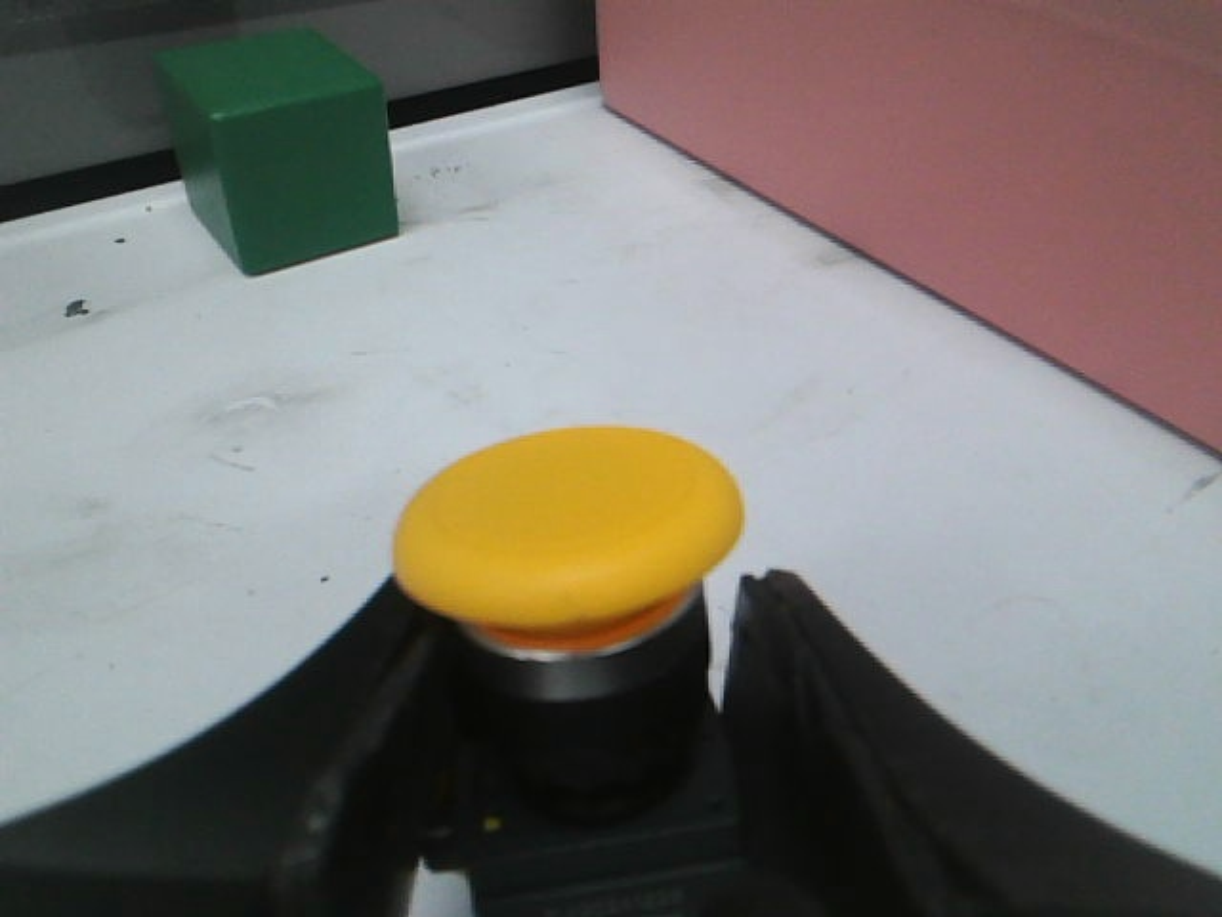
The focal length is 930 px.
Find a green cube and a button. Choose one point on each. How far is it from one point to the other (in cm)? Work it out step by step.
Green cube: pixel (279, 144), depth: about 25.4 cm
Button: pixel (569, 554), depth: about 9.5 cm
Difference across the image: about 12.2 cm
Depth difference = 25.4 - 9.5 = 15.9 cm
Distance = sqrt(difference across the image^2 + depth difference^2) = sqrt(12.2^2 + 15.9^2) = 20.0 cm
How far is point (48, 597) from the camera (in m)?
0.18
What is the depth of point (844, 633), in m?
0.10
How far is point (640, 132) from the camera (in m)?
0.36
